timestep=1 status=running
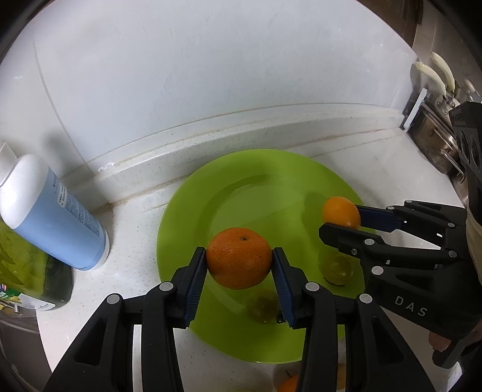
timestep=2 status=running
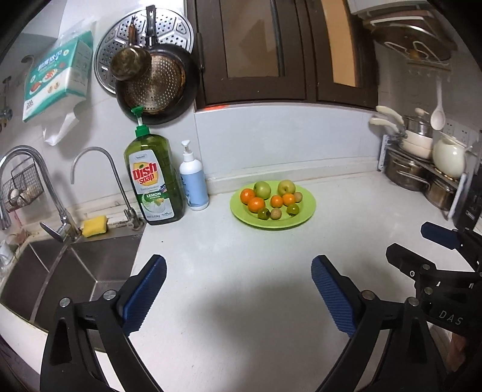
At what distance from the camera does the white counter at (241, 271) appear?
314 millimeters
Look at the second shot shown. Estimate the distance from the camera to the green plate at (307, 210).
422 millimeters
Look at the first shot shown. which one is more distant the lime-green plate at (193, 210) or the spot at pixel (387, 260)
the lime-green plate at (193, 210)
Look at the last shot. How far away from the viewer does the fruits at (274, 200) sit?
455 millimeters
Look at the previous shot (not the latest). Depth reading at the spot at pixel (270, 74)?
163 millimeters
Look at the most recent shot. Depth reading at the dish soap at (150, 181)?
385 millimeters
